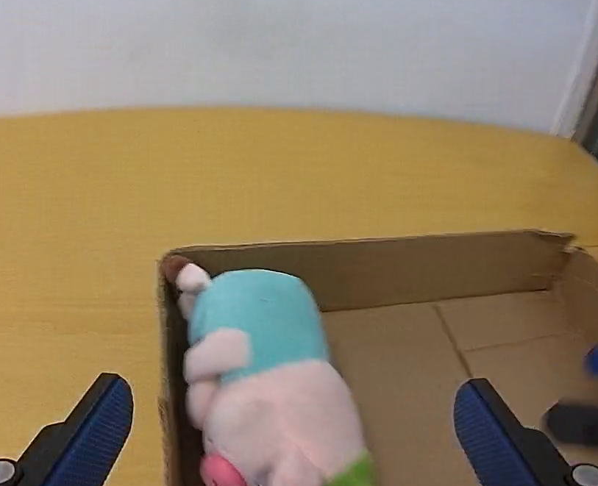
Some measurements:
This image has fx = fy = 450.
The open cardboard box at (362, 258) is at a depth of 385 mm.
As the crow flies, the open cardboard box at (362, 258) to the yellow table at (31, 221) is 375 mm.
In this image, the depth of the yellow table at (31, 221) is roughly 464 mm.
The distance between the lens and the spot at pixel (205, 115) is 734 mm.
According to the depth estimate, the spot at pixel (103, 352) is 345 mm from the camera.
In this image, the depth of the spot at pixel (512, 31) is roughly 782 mm.
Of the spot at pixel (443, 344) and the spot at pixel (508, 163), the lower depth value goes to the spot at pixel (443, 344).
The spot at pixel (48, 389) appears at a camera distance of 310 mm.
